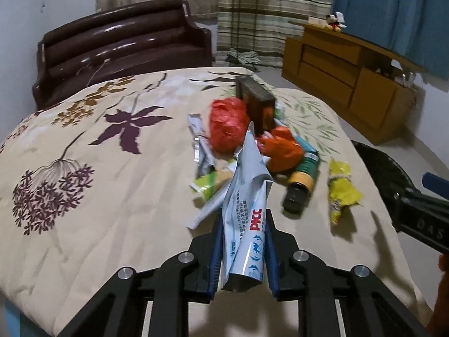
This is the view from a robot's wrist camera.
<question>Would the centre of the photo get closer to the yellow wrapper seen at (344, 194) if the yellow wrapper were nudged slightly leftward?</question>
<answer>Yes</answer>
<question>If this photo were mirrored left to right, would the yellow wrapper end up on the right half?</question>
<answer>No</answer>
